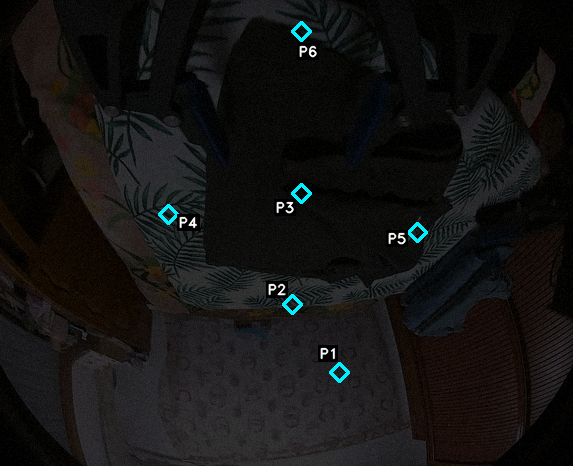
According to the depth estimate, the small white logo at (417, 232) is 26 cm from the camera.
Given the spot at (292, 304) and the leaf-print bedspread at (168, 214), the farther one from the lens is the spot at (292, 304).
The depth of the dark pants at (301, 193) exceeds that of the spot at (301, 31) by 9 cm.
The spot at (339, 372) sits 166 cm from the camera.
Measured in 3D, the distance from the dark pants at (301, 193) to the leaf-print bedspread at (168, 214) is 14 cm.
